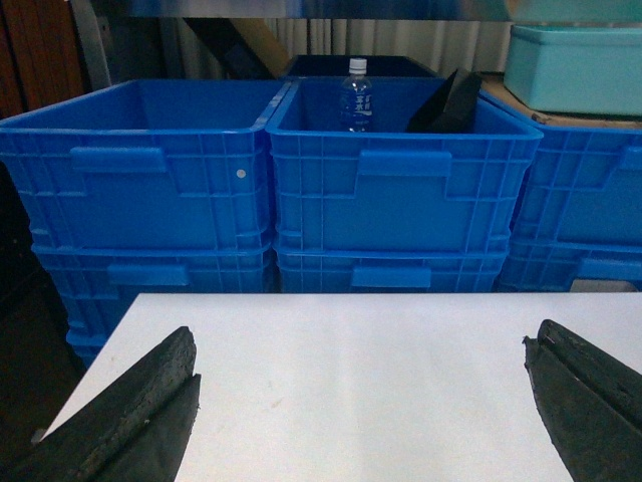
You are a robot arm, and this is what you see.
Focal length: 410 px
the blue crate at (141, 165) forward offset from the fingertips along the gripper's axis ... 361 mm
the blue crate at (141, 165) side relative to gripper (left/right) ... left
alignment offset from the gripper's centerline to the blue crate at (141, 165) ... 215 mm to the left / 78 mm down
